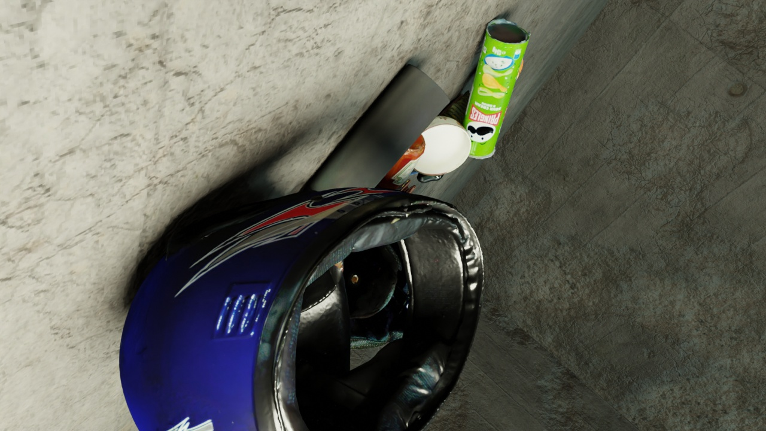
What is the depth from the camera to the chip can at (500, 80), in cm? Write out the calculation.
Edges: (510, 21), (477, 159)
Physical size across the view ≈ 24.0 cm
Apparent size = √((510 - 477)² + (159 - 21)²) = 142 px
Focal length ≈ 550 px
Distance from the camera = focal length · physical size / apparent size = 550 · 24.0 / 142 = 93.0 cm
